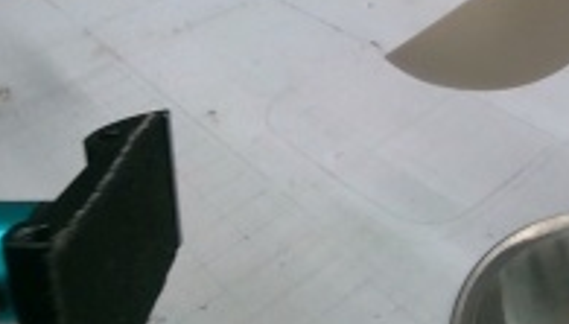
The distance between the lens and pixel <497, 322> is 10 inches.
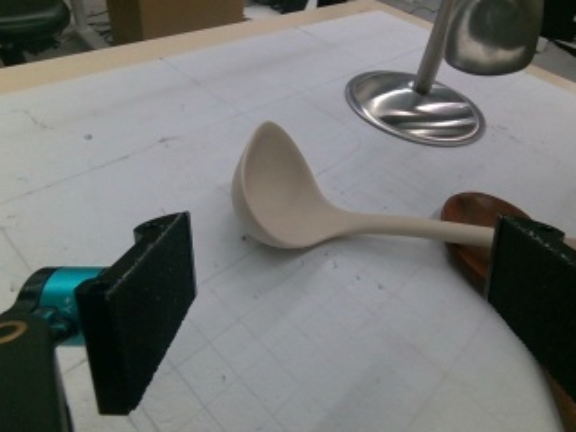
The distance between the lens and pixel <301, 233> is 10 inches.
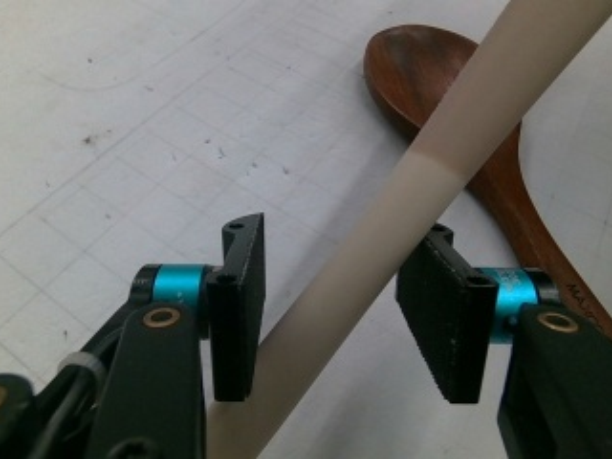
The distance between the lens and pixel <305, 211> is 7 inches.
